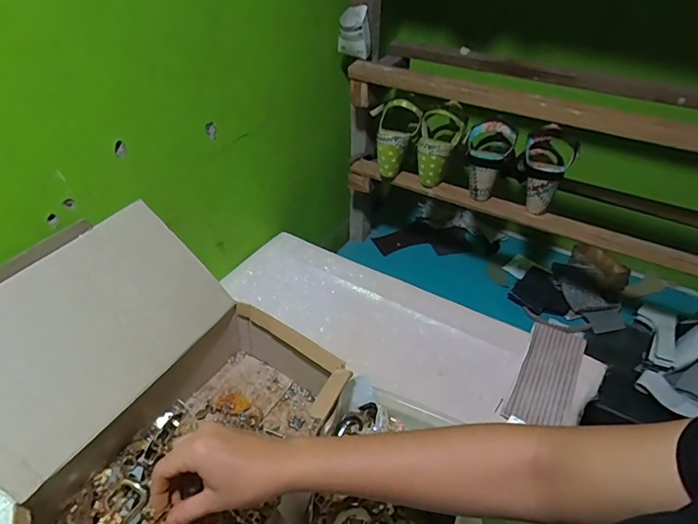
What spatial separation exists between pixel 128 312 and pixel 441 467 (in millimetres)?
414

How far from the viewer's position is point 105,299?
22.16 inches

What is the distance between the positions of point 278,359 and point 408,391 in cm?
20.1

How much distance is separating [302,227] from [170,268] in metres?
0.476

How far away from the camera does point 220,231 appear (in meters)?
0.799

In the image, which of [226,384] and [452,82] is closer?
[226,384]

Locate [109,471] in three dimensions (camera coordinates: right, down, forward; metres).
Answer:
(-0.282, 0.247, 0.546)

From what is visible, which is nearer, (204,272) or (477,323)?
(204,272)

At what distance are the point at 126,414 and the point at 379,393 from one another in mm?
306

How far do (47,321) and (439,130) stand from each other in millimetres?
780

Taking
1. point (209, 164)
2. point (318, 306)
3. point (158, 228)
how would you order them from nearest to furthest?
point (158, 228), point (209, 164), point (318, 306)

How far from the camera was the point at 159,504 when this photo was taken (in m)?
0.389

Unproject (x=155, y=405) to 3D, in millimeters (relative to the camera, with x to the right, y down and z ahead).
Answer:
(-245, 181, 588)

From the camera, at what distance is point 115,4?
0.529 m

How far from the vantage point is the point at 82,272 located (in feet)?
1.826

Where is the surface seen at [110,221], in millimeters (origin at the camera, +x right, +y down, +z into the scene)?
(-304, -52, 592)

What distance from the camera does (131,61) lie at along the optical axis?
0.580m

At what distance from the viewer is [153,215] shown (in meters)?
0.622

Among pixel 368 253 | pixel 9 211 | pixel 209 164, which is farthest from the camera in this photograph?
pixel 368 253

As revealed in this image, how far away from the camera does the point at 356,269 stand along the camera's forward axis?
852 mm

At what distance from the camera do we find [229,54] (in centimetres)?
68.9

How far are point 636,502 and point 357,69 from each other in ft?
2.504

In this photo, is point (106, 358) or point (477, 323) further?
point (477, 323)
